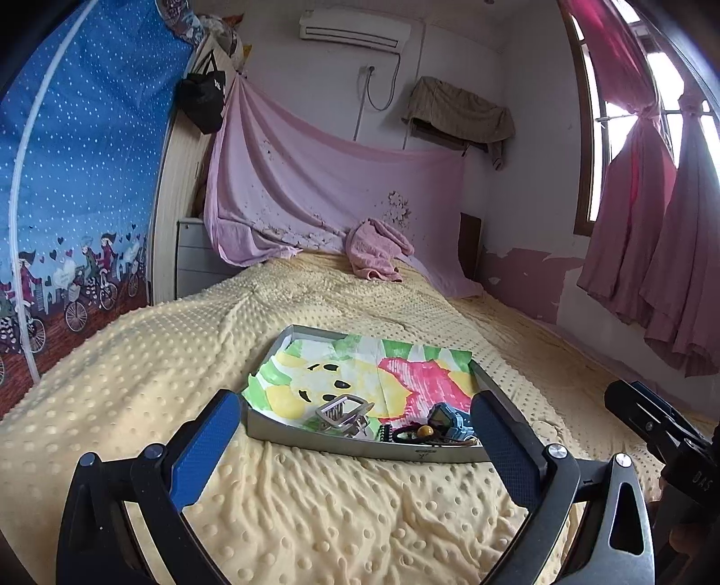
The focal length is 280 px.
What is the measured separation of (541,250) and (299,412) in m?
1.51

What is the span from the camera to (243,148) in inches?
52.68

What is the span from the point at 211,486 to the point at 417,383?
340 millimetres

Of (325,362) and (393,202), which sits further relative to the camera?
(393,202)

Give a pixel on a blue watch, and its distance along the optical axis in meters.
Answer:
[449,417], 0.288 meters

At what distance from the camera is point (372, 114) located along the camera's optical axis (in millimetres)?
1545

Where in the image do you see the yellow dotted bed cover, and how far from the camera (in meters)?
[315, 504], 0.185 meters

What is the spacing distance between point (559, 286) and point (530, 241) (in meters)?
0.37

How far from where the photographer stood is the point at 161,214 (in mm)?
1029

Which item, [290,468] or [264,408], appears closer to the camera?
[290,468]

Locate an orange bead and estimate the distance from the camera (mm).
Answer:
[423, 431], 274 mm

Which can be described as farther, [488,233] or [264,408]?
[488,233]

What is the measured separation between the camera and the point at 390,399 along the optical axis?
14.54 inches

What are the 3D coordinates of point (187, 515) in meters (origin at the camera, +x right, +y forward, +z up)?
(-0.123, 0.134, -0.148)

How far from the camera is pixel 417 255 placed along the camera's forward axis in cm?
172.1

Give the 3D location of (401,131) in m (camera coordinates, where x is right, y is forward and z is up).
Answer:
(0.315, 1.602, 1.258)

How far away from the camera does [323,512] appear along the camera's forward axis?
0.18 meters

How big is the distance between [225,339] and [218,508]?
0.28 m

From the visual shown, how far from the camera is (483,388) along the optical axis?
17.02 inches

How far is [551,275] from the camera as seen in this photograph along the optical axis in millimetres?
1168

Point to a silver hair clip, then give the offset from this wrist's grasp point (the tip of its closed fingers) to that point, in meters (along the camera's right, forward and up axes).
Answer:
[344,411], offset (-0.012, 0.147, -0.068)

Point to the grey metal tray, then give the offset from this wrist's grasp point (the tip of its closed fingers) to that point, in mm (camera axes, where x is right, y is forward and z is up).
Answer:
(373, 444), offset (17, 112, -89)
